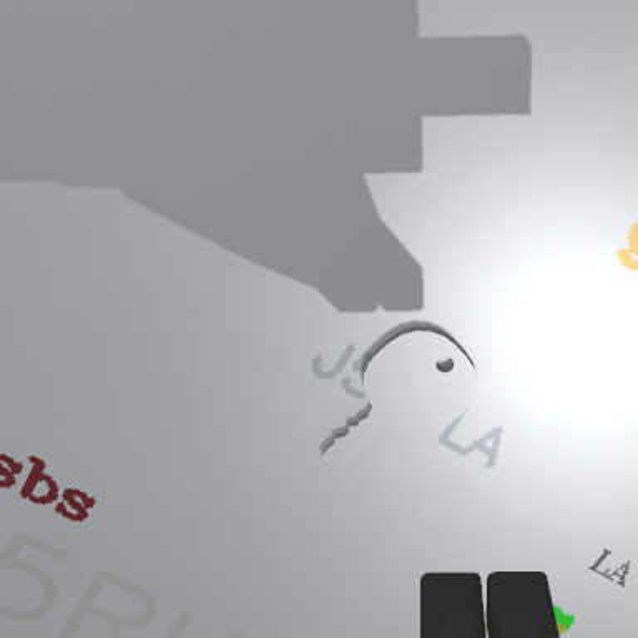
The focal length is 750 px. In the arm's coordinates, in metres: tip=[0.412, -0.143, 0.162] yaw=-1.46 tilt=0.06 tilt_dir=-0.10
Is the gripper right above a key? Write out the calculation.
Key: at (409, 389)
Where the gripper would land: (459, 402)
Error right in the picture ≈ -0.012 m
Error up in the picture ≈ 0.003 m
Picture right, in the arm's axes = (cos(yaw), sin(yaw)) = (cos(-1.46), sin(-1.46)) = (0.111, -0.994)
Picture up, in the arm's axes = (-sin(yaw), cos(yaw)) = (0.994, 0.111)
Move = error right × picture right + error up × picture up = -0.012 × (0.111, -0.994) + 0.003 × (0.994, 0.111) = (0.002, 0.012) m
Goal = tip + move = (0.412, -0.143) + (0.002, 0.012) = (0.414, -0.131) m
Distance to move = √(0.002² + 0.012²) = 0.012 m
Lined up (within 0.02 m)? 0.012 < 0.02, so yes
